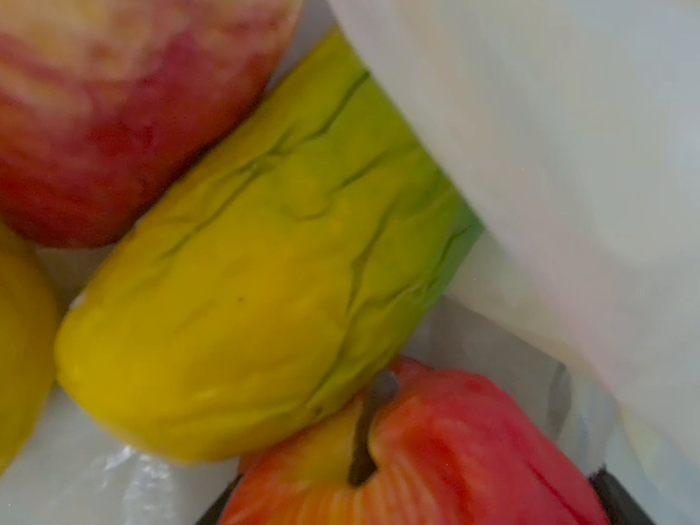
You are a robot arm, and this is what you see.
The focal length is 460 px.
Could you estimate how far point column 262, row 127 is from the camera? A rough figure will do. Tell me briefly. 7 centimetres.
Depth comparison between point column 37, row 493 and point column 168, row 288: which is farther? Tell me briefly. Point column 37, row 493, by depth.
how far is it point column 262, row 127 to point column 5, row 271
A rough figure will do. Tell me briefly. approx 4 centimetres
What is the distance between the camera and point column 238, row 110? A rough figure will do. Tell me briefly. Estimated at 8 centimetres.
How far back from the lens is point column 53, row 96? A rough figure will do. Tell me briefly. Approximately 6 centimetres.
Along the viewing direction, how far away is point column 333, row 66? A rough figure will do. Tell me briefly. Depth: 7 centimetres.
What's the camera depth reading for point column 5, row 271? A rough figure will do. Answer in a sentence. I'd say 8 centimetres.
